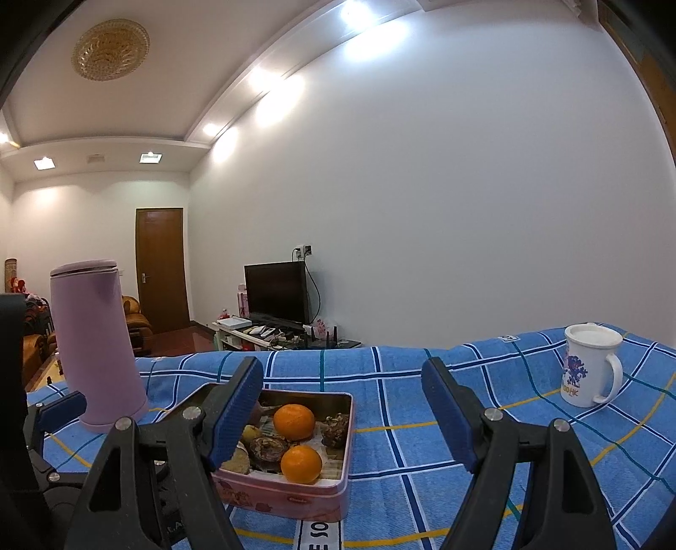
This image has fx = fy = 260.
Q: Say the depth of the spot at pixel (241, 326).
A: 212.1cm
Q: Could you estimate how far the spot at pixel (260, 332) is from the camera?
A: 191.8cm
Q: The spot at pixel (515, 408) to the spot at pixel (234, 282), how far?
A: 283.0cm
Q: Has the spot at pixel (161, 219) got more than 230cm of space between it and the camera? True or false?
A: True
